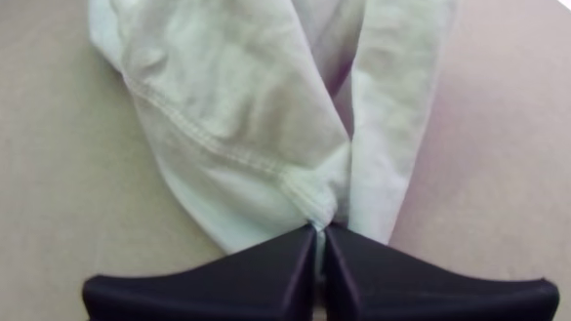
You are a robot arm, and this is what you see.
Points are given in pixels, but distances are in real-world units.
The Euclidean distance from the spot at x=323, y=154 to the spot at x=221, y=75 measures 44 millimetres.
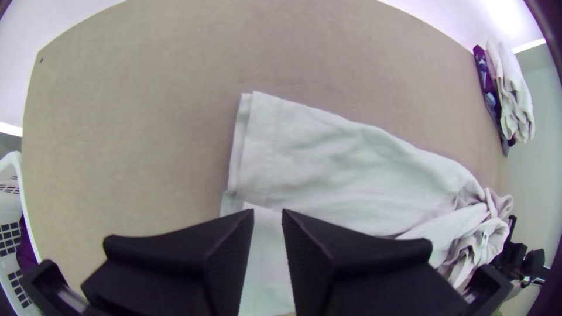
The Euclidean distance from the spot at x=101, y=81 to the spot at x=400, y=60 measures 323 millimetres.
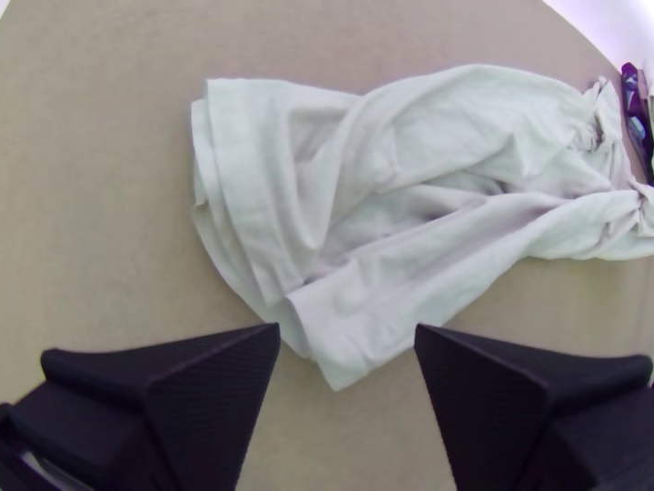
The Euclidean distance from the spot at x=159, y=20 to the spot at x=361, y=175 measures 174 millimetres.
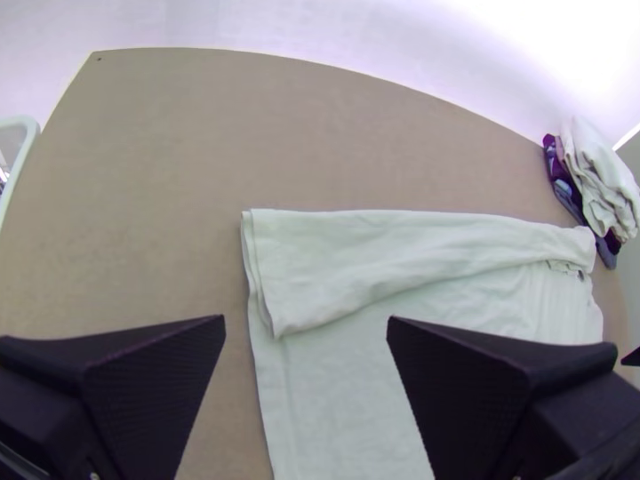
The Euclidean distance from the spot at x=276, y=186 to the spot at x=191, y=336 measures 228 millimetres.
